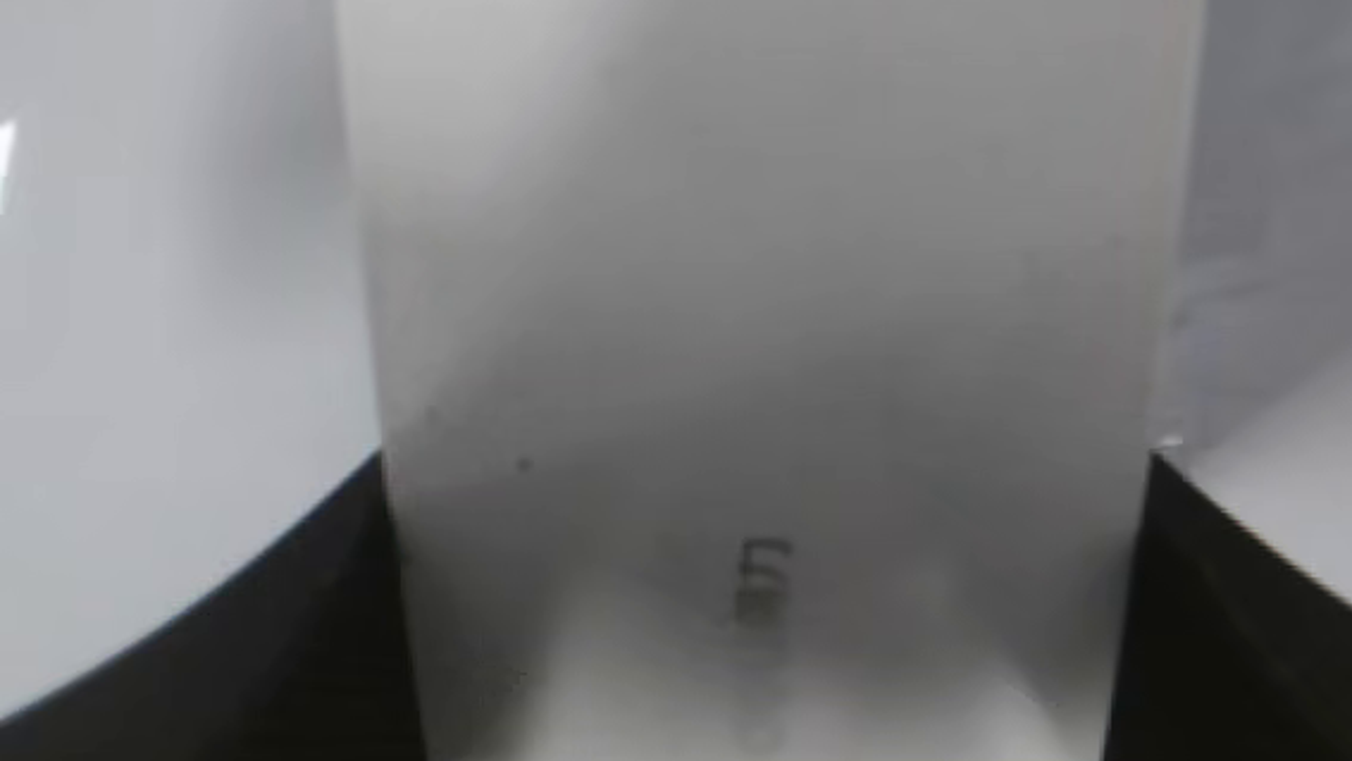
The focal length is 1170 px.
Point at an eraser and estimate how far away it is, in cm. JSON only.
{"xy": [771, 265], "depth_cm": 8.6}
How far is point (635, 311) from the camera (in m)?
0.087
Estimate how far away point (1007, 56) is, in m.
0.081
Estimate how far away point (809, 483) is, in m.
0.091
